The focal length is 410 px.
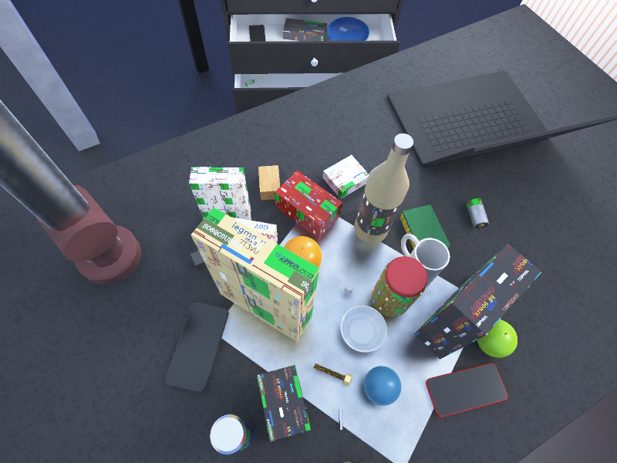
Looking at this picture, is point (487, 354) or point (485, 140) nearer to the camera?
point (487, 354)

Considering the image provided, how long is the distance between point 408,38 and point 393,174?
7.287 ft

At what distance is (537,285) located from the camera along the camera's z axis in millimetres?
865

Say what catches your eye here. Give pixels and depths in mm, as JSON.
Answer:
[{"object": "box", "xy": [257, 273], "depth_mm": 560}, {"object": "phone", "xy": [197, 347], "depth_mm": 775}, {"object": "battery", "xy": [477, 214], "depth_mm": 903}]

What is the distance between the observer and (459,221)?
3.046ft

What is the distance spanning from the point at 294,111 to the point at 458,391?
2.449 ft

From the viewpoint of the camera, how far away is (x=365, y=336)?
0.799 m

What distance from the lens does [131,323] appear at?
0.801 meters

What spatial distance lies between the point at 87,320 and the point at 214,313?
24.7 cm

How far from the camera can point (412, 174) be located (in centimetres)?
98.2

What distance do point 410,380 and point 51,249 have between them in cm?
78.0

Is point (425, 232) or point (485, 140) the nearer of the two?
point (425, 232)

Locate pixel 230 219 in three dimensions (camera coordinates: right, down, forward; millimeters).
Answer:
(-114, -17, 596)

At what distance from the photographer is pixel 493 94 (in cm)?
109.3

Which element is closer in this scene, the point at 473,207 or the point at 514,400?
the point at 514,400

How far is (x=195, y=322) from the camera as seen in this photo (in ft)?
2.611

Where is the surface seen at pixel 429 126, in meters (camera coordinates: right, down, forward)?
(0.306, -0.267, 1.036)

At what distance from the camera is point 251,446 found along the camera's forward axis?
2.340 feet
